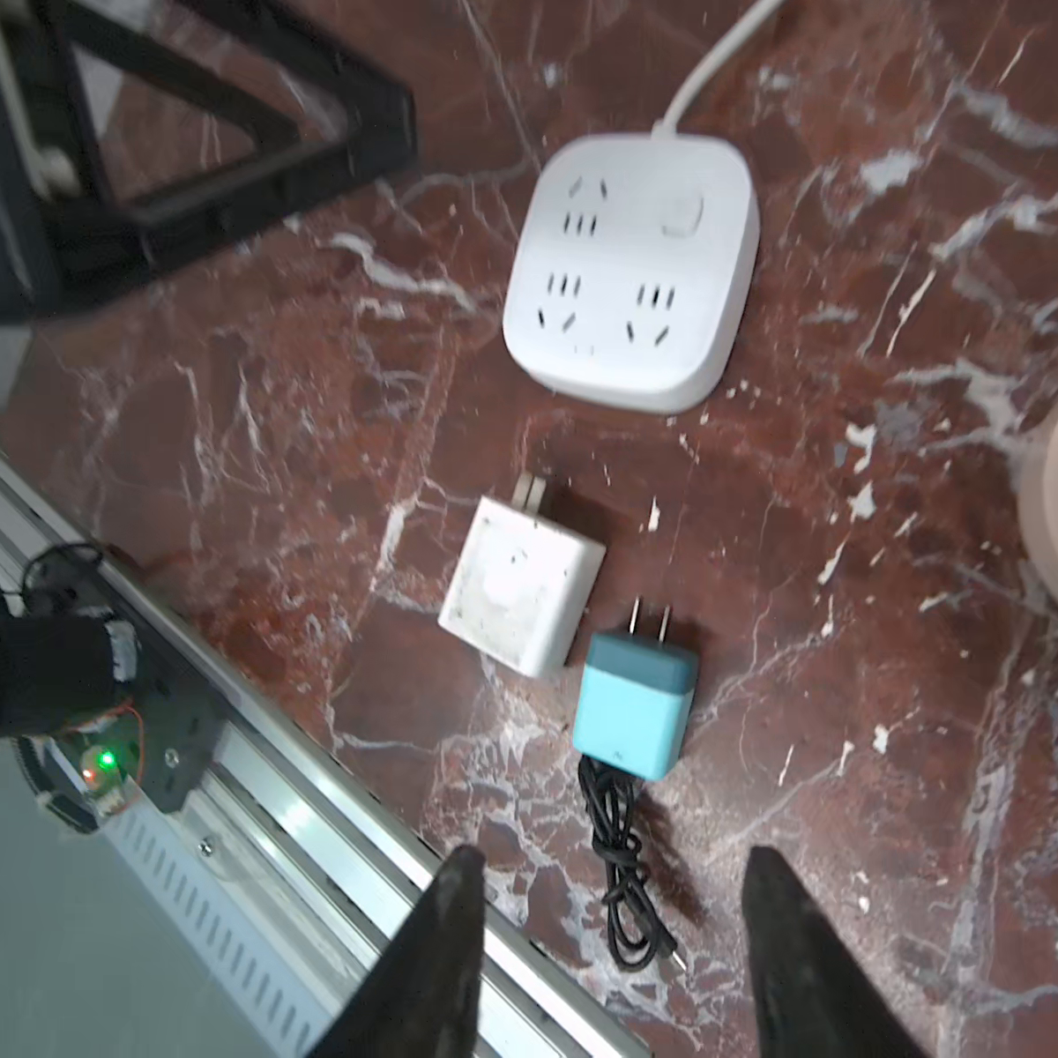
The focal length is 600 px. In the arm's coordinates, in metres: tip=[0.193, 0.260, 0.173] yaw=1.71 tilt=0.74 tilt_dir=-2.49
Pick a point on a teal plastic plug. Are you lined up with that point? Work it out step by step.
Teal plastic plug: pixel (643, 674)
Going straight down, the gripper lands at: (759, 730)
Offset right in the image ≈ -0.039 m
Offset up in the image ≈ 0.021 m
Image right, in the arm's axes = (cos(yaw), sin(yaw)) = (cos(1.71), sin(1.71)) = (-0.139, 0.990)
Image up, in the arm's axes = (-sin(yaw), cos(yaw)) = (-0.990, -0.139)
Move = offset right × image right + offset up × image up = -0.039 × (-0.139, 0.990) + 0.021 × (-0.990, -0.139) = (-0.015, -0.042) m
New position = tip + move = (0.193, 0.260) + (-0.015, -0.042) = (0.178, 0.218) m
Distance to move = √((-0.015)² + (-0.042)²) = 0.045 m
Lined up (within 0.02 m)? 0.045 ≥ 0.02, so no
